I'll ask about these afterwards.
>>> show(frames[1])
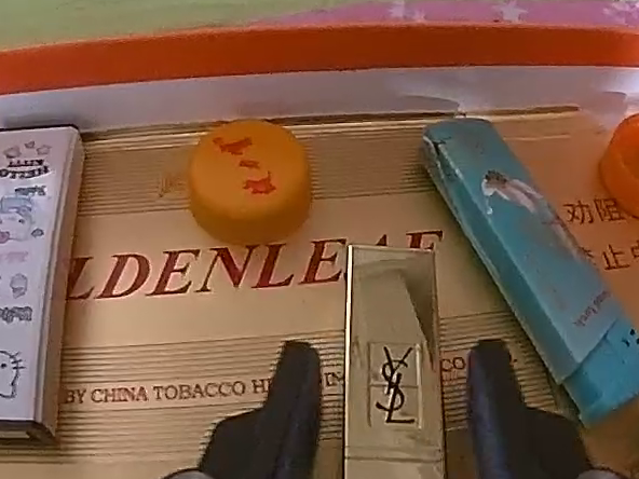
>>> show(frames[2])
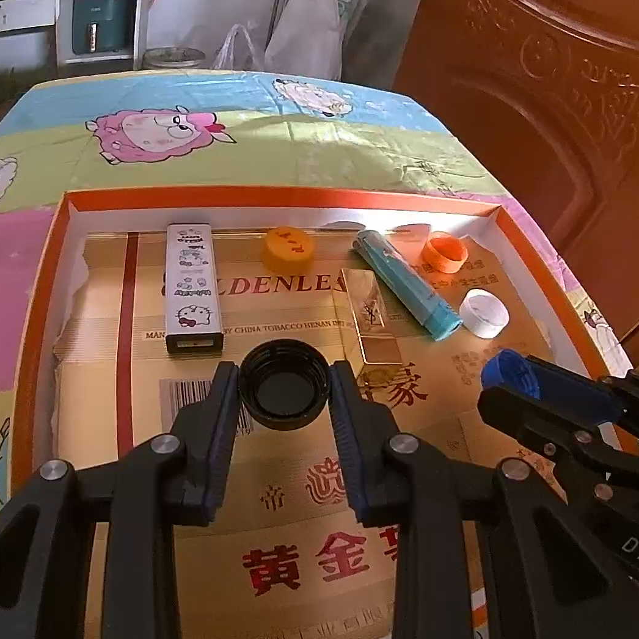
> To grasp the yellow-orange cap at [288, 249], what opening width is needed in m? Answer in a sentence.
To grasp the yellow-orange cap at [288, 249], the gripper must open about 0.029 meters.
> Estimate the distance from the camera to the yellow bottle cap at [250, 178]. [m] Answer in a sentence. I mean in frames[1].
Seen from the camera, the yellow bottle cap at [250, 178] lies at a depth of 0.147 meters.
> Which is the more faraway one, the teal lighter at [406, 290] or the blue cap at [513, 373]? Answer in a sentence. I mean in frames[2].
Of the teal lighter at [406, 290] and the blue cap at [513, 373], the more distant from the viewpoint is the teal lighter.
